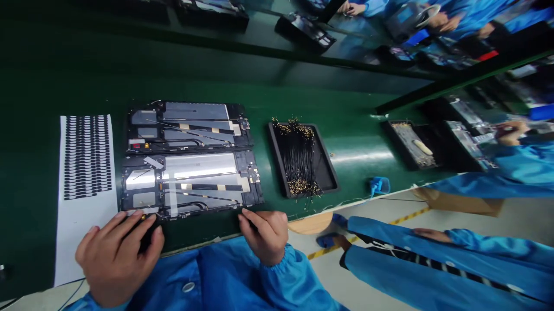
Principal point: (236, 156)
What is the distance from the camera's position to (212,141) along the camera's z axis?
28.7 centimetres

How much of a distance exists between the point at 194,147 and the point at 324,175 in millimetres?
332

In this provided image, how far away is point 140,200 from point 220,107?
0.974 feet

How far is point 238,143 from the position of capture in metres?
0.300

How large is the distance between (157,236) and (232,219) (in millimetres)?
126

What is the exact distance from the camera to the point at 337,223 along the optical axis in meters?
1.183

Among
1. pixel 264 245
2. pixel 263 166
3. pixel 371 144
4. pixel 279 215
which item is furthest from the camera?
pixel 371 144

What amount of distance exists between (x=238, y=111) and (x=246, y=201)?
0.882 feet

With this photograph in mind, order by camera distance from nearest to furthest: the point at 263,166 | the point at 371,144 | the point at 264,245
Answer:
the point at 264,245 → the point at 263,166 → the point at 371,144

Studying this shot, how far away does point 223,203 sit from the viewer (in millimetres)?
255

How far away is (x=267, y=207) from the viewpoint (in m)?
0.295

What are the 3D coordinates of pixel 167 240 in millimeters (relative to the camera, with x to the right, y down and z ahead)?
(-116, 189, 230)

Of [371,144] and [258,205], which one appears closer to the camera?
[258,205]

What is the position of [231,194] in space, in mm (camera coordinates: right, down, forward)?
(-8, 99, 266)

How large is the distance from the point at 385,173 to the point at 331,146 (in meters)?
0.216

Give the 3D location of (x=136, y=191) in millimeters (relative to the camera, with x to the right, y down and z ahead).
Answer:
(-166, 77, 226)

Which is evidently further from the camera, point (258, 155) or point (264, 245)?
point (258, 155)

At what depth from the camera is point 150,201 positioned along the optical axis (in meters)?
0.226

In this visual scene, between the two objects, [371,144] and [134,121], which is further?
[371,144]

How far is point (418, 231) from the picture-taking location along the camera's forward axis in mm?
719

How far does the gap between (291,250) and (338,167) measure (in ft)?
0.977

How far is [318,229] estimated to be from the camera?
2.083 feet

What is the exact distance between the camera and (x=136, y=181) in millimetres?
230
